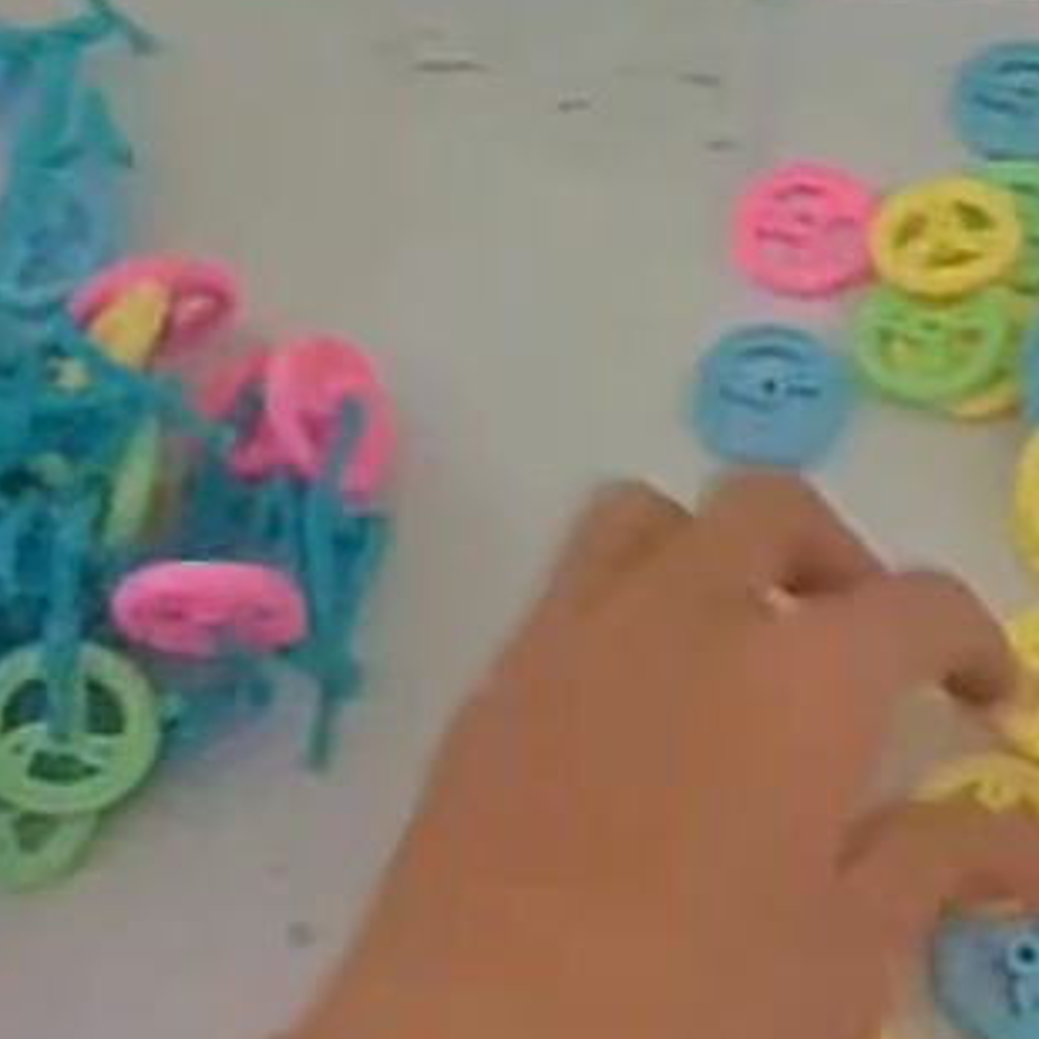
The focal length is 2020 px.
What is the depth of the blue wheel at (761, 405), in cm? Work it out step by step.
Opposite edges: (690, 394), (852, 394)
True size ≈ 3.1 cm
Size in the image = 852 - 690 = 162 px
Distance from the camera = focal length · true size / size in the image = 2020 · 3.1 / 162 = 38.7 cm
